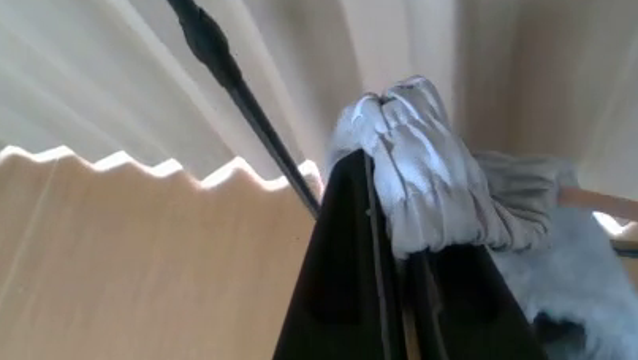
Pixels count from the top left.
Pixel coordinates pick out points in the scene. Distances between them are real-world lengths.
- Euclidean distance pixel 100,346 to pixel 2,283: 0.341m
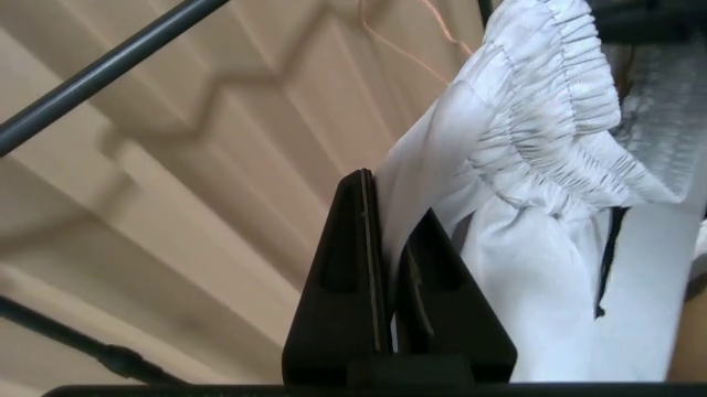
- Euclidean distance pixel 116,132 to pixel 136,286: 0.249m
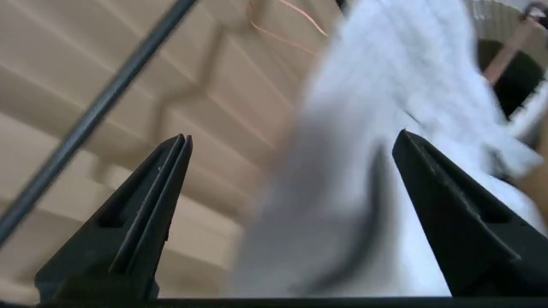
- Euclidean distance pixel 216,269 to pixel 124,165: 0.353m
